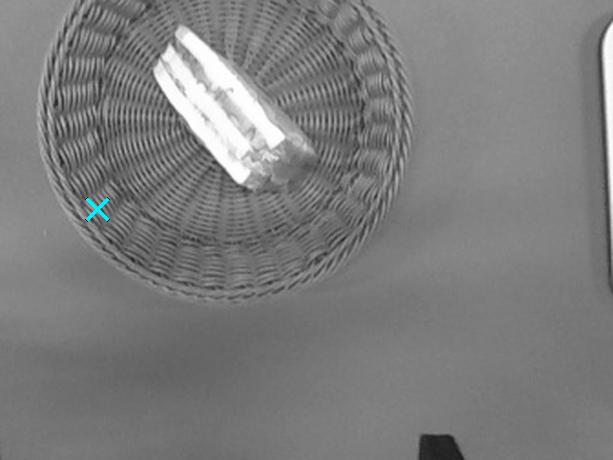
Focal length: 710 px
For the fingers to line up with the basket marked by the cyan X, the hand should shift 12.5 cm to the left.
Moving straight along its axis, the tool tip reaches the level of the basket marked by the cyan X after 42.3 cm.
